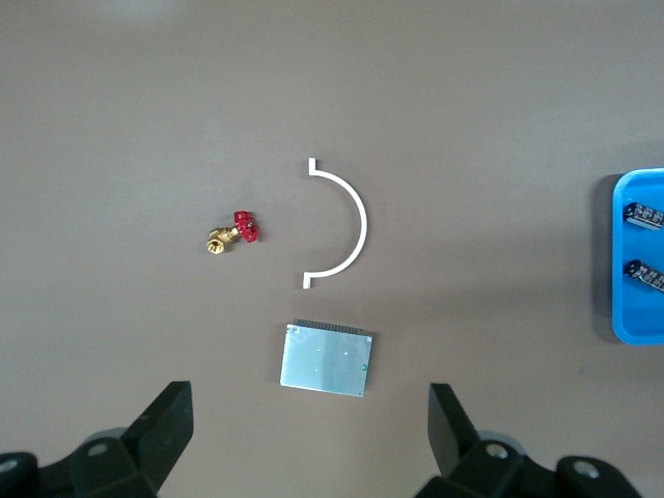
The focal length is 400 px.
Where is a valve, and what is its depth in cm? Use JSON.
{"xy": [233, 233], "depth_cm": 60.8}
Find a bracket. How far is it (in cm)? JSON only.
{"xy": [363, 223], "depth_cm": 61.2}
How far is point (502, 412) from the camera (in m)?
0.654
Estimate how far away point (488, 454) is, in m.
0.103
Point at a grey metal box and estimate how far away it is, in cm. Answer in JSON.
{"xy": [327, 358], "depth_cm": 61.5}
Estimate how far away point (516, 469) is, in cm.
9.8
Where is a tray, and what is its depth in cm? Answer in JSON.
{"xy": [623, 327], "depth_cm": 59.8}
